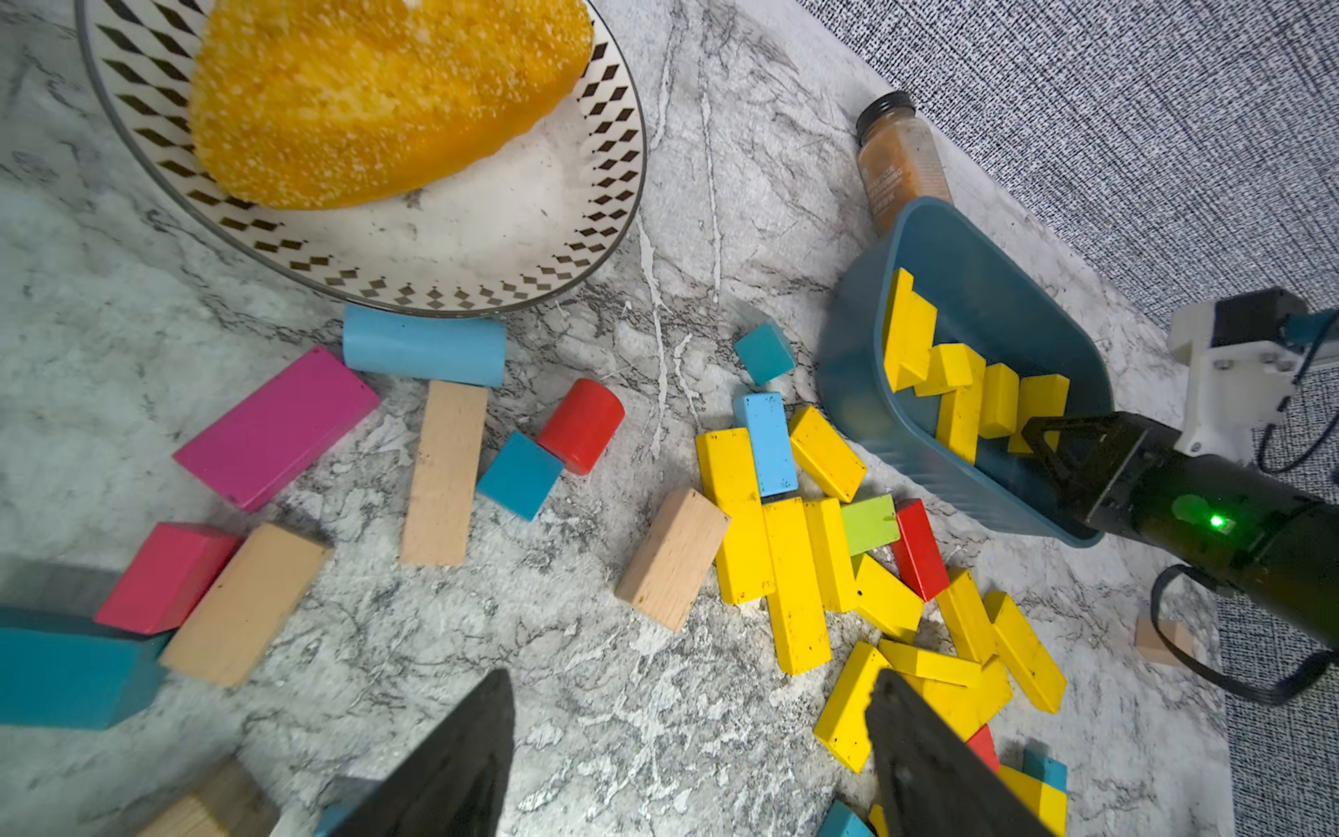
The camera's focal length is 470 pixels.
Measured from the camera, the yellow cube at (1001, 379) is 0.358 m away.
The short yellow block at (825, 455) is roughly 0.033 m across.
As for the patterned plate and the blue tub, the farther away is the blue tub.
From the viewpoint of this photo, the short yellow block at (825, 455) is 0.293 m away.
The real-world length of the short yellow block at (825, 455) comes to approximately 0.062 m.
The blue tub at (997, 315) lies at a distance from the patterned plate at (485, 242) of about 0.373 m.
